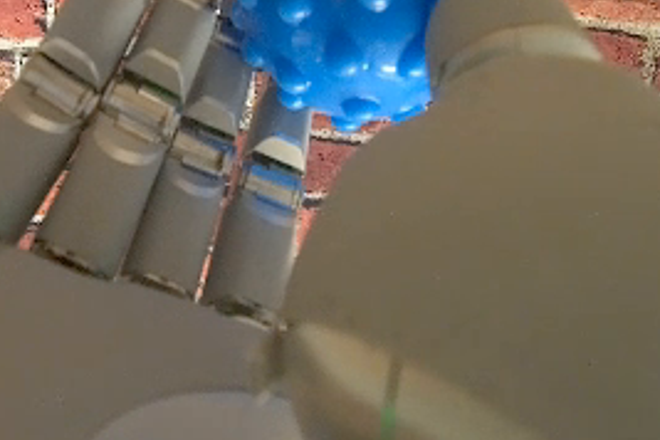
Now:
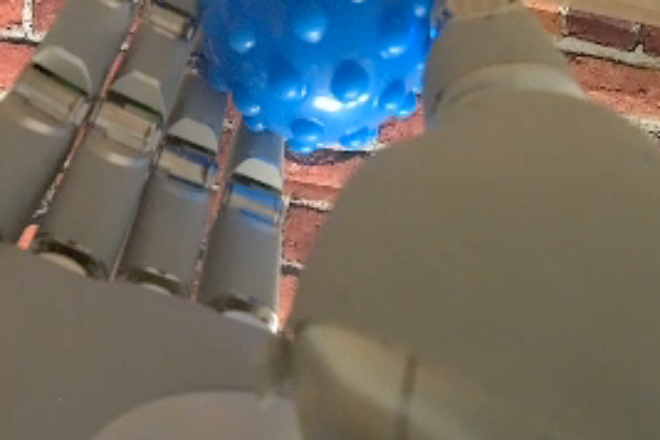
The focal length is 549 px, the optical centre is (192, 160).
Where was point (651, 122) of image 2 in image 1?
out of view
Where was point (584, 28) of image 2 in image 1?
out of view
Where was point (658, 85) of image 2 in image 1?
out of view
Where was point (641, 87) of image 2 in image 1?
out of view
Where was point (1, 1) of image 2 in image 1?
out of view
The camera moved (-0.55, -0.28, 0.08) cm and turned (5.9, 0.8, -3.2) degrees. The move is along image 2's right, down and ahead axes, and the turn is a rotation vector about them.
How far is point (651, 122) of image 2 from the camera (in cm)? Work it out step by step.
Match in image 1: out of view, so can't triangulate
Depth ≈ 60.7 cm
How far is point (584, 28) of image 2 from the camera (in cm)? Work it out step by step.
Match in image 1: out of view, so can't triangulate
Depth ≈ 60.1 cm
